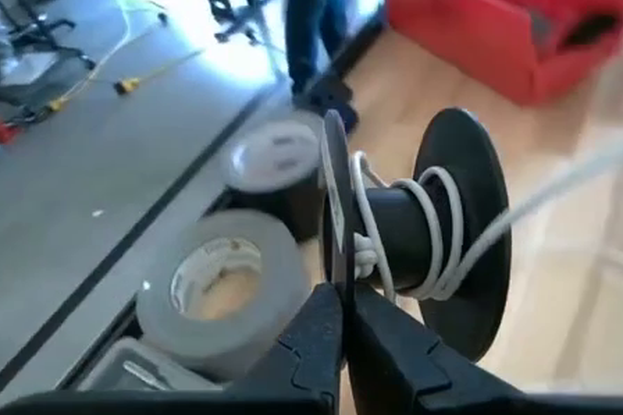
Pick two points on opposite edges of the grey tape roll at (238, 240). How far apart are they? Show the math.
Real span ≈ 13.8 cm
Opposite edges: (179, 361), (264, 214)
Span in the image = √((264 − 179)² + (361 − 214)²) = 170 px
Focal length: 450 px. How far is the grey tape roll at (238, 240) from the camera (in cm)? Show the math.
Distance = focal length × real span ÷ span in the image = 450 × 13.8 ÷ 170 = 36.5 cm
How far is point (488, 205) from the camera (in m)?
0.12
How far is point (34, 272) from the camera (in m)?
1.87
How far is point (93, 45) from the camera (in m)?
3.46
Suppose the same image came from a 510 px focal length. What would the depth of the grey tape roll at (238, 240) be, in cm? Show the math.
Distance = focal length × real span ÷ span in the image = 510 × 13.8 ÷ 170 = 41.4 cm
